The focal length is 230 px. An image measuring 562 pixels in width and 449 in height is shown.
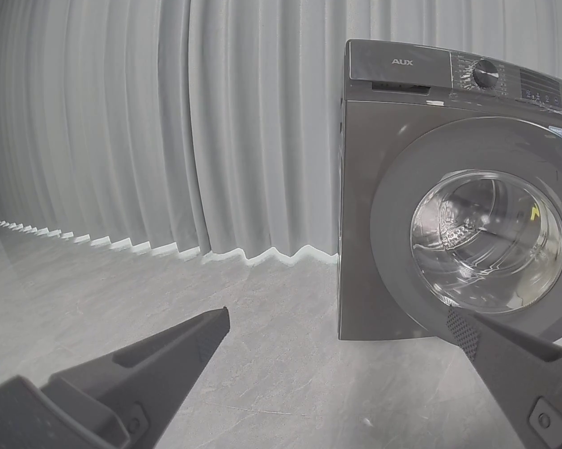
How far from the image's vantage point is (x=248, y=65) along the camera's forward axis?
0.869m

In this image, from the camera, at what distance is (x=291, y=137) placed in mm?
969

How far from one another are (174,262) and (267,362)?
0.780 m

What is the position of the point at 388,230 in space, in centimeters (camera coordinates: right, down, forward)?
(23.2, 1.8, 47.4)

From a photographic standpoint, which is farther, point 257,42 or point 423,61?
point 257,42

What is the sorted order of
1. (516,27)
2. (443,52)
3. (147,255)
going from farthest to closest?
(147,255) > (516,27) > (443,52)

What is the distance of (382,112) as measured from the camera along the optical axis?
39.8 centimetres

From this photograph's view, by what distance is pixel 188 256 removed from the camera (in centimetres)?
129.3

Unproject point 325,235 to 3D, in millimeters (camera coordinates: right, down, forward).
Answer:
(212, 56, 1122)

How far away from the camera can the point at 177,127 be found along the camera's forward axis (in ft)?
3.316

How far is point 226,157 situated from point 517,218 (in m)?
1.125

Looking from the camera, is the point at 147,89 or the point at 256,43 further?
the point at 147,89

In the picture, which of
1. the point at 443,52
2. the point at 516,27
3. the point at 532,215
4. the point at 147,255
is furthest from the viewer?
the point at 147,255

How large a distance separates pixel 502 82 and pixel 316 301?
93.5 cm

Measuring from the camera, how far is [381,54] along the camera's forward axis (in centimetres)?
34.6

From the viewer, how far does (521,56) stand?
548 mm

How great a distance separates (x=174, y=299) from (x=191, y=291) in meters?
0.083

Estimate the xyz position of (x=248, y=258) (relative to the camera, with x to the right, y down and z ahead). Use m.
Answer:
(-0.170, 0.178, 1.227)

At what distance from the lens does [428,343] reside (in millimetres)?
643

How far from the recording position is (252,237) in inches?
46.84

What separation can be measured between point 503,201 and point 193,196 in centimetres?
119.3

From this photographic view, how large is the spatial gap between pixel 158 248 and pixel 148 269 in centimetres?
17.6

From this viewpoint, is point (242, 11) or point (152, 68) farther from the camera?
point (152, 68)
